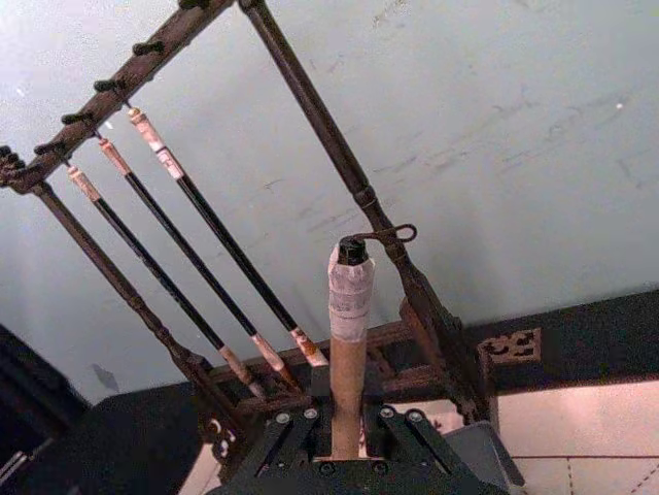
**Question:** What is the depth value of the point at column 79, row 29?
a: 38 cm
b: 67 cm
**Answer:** a: 38 cm

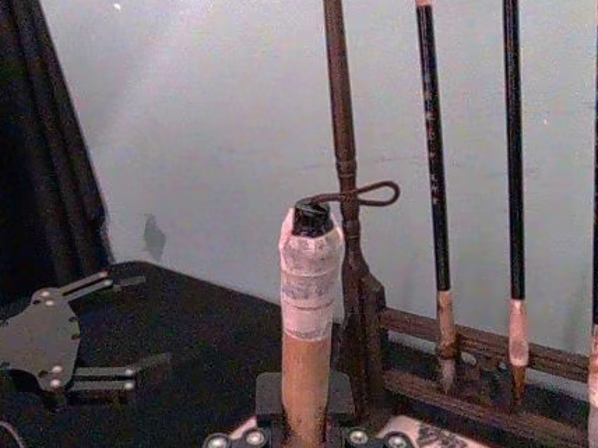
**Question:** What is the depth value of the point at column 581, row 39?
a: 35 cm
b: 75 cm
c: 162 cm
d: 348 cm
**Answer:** a: 35 cm

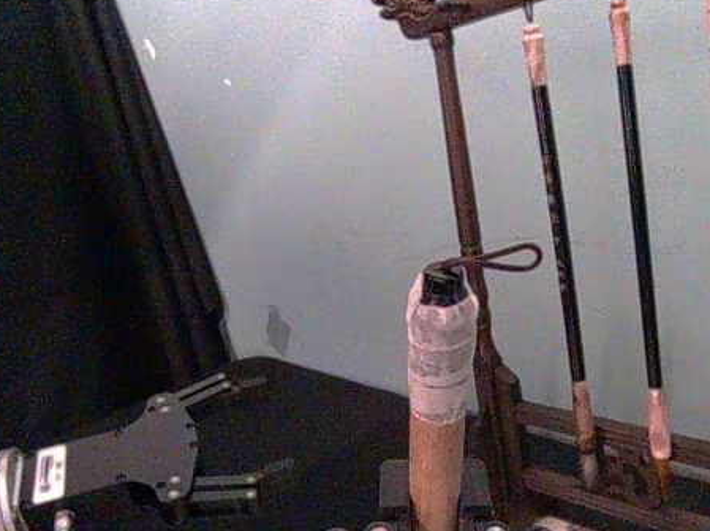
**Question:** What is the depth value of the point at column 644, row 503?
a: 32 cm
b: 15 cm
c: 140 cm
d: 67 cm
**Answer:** a: 32 cm

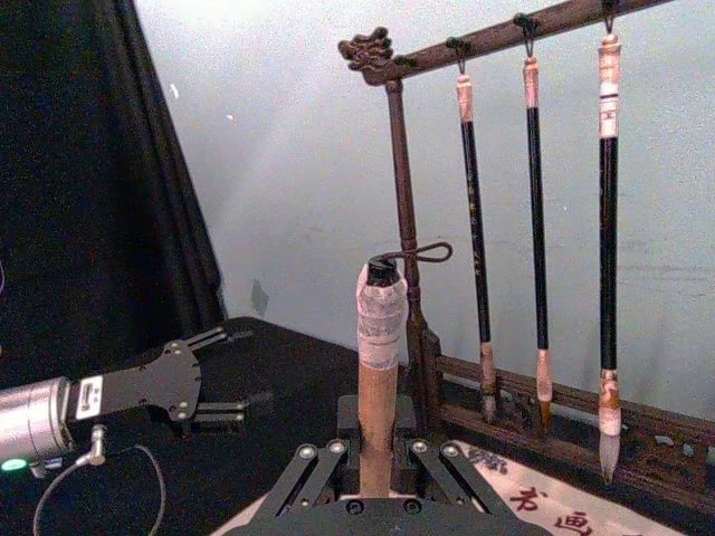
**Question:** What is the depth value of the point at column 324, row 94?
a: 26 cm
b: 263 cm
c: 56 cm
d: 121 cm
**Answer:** c: 56 cm

